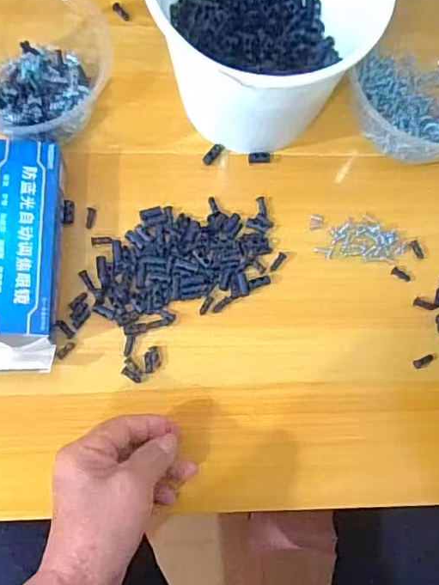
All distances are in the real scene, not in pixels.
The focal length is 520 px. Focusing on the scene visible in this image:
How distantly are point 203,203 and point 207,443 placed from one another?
198mm

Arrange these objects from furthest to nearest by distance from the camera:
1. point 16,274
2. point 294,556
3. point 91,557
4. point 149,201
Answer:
point 294,556
point 149,201
point 16,274
point 91,557

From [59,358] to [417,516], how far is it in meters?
0.33

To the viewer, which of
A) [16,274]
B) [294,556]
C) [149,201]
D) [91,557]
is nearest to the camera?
[91,557]

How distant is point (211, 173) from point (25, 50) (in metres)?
0.19

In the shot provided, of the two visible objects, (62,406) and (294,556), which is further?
(294,556)

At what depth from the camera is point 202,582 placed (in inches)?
30.87

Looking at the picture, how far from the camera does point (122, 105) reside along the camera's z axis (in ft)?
1.57

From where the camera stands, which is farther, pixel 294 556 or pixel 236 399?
pixel 294 556

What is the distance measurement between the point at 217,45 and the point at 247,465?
0.33 m

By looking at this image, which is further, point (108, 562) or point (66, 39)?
point (66, 39)

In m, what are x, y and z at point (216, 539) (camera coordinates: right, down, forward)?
(-0.006, 0.409, 0.807)

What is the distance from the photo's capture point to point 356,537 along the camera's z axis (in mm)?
433

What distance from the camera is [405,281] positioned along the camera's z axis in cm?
43.7

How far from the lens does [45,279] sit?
15.77 inches

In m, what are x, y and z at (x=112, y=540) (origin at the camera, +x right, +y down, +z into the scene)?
(-0.063, 0.147, 0.289)

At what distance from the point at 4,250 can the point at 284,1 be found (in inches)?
11.82

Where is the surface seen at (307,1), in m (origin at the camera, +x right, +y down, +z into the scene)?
(0.071, -0.230, 0.464)

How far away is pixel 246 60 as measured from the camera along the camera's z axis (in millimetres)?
462

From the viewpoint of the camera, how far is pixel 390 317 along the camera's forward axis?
427 millimetres

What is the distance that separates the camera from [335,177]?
0.47 meters

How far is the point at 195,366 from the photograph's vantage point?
0.41 metres

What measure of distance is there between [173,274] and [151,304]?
0.03 metres
